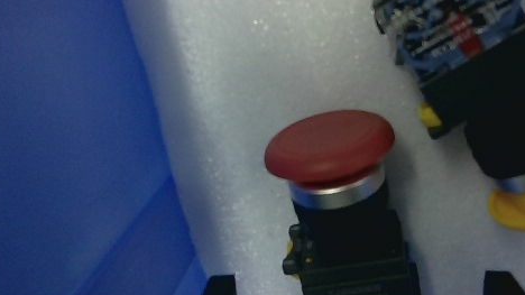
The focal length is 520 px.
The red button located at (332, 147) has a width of 4 cm.
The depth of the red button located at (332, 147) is 16 cm.
